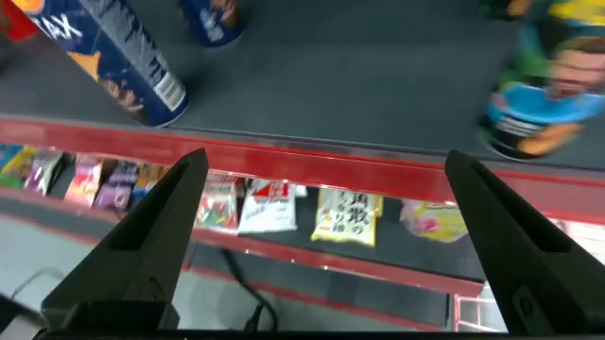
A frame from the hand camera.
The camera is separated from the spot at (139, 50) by 0.28 m.
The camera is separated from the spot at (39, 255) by 1.41 m.
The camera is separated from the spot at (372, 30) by 0.36 m.
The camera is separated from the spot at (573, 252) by 0.08 m.
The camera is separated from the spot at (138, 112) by 0.32 m.
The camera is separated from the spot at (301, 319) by 1.04 m.
